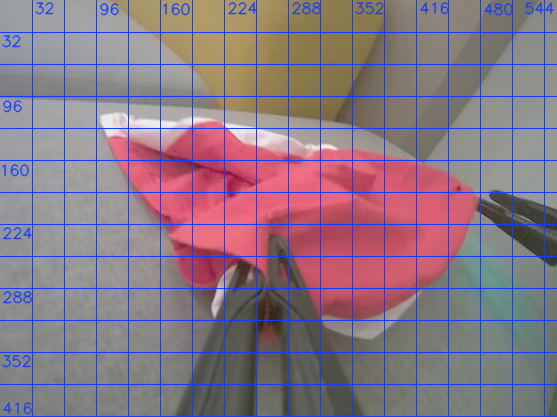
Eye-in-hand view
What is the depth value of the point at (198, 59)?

approx. 0.677 m

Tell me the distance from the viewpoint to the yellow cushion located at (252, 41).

approx. 0.565 m

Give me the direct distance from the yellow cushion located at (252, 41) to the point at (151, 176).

approx. 0.462 m

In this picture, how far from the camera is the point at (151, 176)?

approx. 0.209 m

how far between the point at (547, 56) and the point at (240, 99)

approx. 0.716 m

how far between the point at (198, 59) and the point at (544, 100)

approx. 0.817 m

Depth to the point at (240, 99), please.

approx. 0.622 m

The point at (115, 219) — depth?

approx. 0.178 m

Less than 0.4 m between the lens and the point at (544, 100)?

no

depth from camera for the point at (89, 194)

approx. 0.186 m

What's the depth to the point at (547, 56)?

approx. 0.696 m

